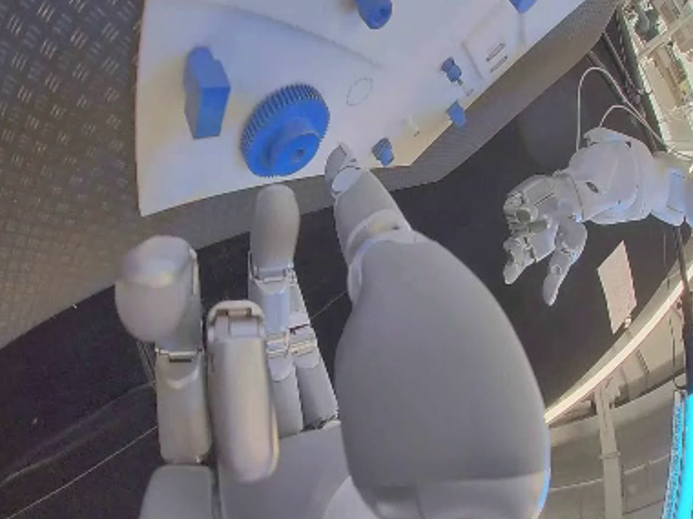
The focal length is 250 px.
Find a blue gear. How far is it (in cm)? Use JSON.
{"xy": [289, 126], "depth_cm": 12.9}
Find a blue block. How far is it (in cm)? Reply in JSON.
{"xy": [206, 86], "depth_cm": 6.9}
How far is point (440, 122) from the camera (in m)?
0.306
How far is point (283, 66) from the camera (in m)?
0.109
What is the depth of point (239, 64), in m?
0.092
